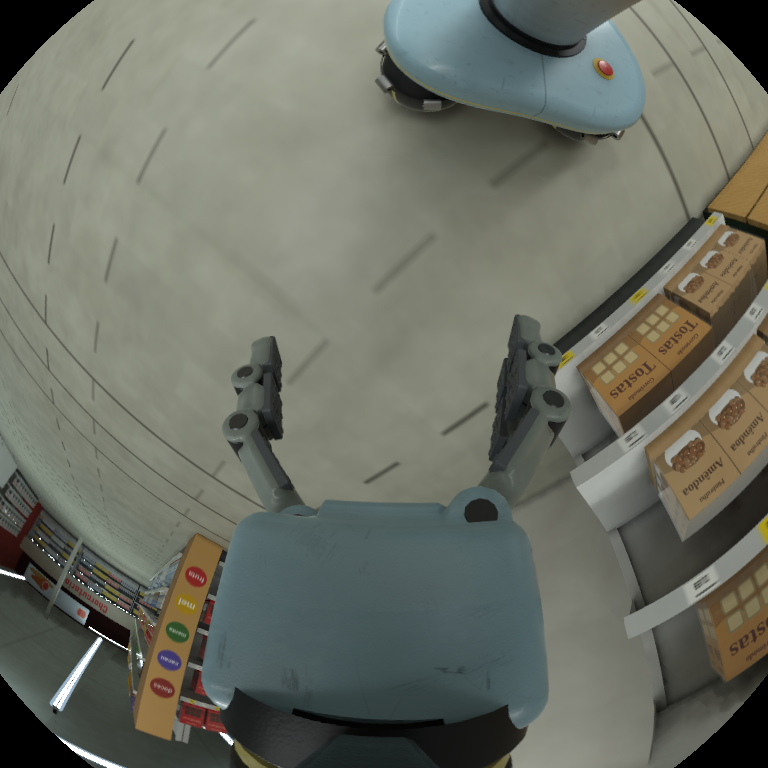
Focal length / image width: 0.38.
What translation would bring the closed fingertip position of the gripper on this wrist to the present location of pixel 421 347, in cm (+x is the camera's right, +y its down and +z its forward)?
(10.0, -8.3, 64.7)

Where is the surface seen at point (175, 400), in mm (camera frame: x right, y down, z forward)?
(-835, 66, 953)

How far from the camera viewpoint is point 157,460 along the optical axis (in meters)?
1.210

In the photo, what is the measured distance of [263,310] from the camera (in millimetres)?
745

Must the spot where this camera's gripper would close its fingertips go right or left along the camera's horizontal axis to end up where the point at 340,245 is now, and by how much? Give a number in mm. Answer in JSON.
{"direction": "left", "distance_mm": 109}

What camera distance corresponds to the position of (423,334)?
770mm

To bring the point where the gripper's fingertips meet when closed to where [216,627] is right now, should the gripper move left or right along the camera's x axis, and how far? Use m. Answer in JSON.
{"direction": "left", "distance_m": 0.035}

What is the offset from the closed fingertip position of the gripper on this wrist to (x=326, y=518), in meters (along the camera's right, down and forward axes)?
(-0.016, 0.047, -0.087)

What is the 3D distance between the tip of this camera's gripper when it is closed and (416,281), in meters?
0.600

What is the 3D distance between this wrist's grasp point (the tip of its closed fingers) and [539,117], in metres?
0.532

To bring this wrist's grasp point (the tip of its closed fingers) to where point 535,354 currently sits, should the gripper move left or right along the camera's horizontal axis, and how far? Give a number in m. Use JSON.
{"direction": "right", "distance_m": 0.055}

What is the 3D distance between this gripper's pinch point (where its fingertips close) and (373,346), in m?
0.659

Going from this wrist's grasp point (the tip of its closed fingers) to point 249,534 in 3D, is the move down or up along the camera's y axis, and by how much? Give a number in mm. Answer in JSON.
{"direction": "down", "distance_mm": 49}

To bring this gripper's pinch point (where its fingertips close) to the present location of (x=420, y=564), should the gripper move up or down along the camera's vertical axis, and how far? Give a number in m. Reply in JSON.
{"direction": "down", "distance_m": 0.051}

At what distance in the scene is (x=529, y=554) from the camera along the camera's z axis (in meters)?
0.047

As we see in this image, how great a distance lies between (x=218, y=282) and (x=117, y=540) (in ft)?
17.423

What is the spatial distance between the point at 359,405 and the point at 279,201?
0.638 m

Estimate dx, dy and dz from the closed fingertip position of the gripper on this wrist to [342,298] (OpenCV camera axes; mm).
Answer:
(-111, -203, 578)

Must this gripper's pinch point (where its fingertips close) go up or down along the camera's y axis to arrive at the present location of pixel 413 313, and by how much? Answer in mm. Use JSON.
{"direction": "up", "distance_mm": 166}

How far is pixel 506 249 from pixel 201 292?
852 millimetres
